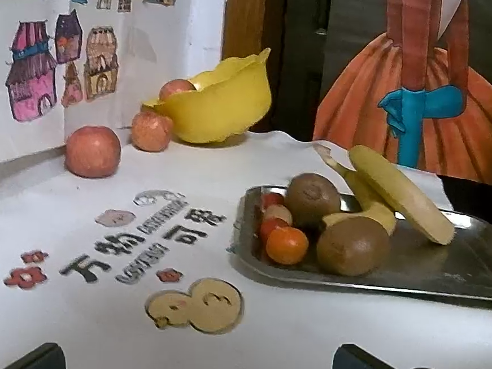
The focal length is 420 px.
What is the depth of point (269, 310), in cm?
27.6
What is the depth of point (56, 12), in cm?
40.7
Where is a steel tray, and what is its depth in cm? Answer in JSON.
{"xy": [479, 268], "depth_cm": 34.5}
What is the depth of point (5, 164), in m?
0.403
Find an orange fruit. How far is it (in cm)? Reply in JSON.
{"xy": [287, 244], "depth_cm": 32.4}
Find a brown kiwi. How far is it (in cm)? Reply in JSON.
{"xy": [353, 247], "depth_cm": 28.8}
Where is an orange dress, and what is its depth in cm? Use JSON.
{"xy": [464, 145], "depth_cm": 96.6}
